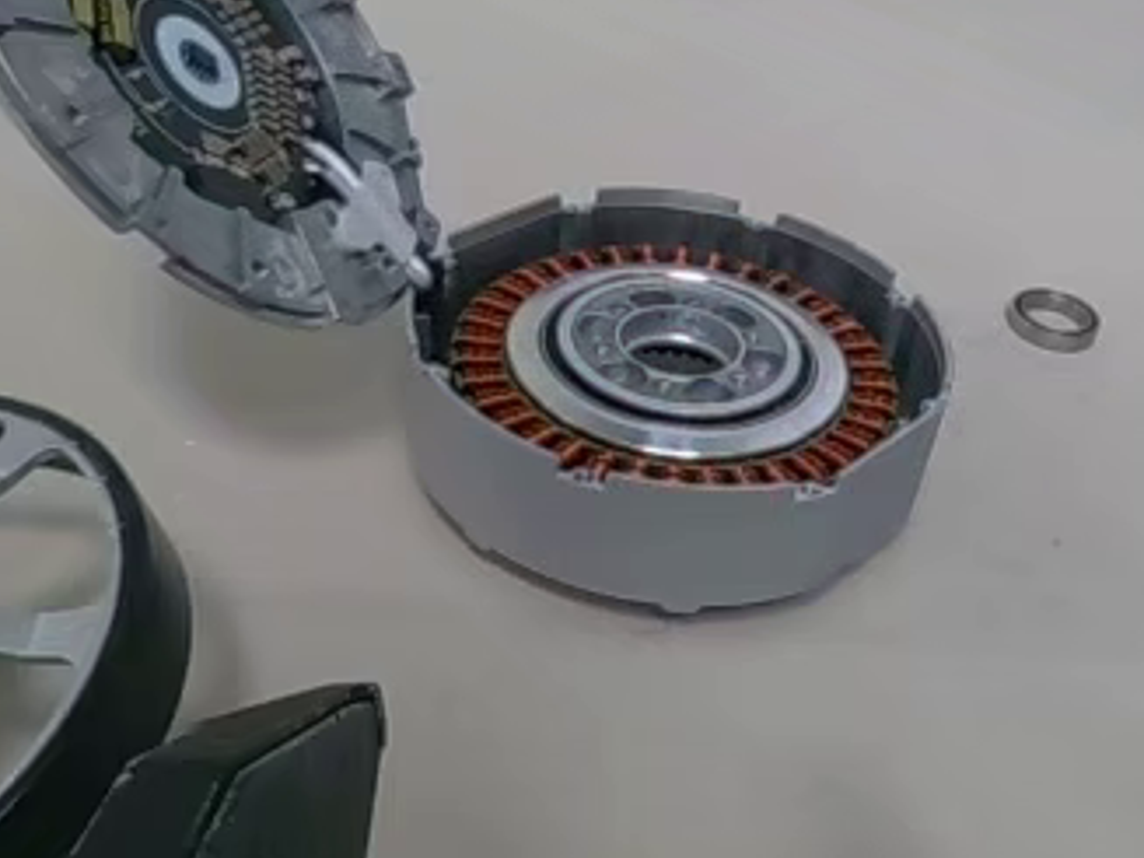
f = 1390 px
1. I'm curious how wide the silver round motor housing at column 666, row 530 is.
Roughly 80 mm
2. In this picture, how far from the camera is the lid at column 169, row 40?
Roughly 185 mm
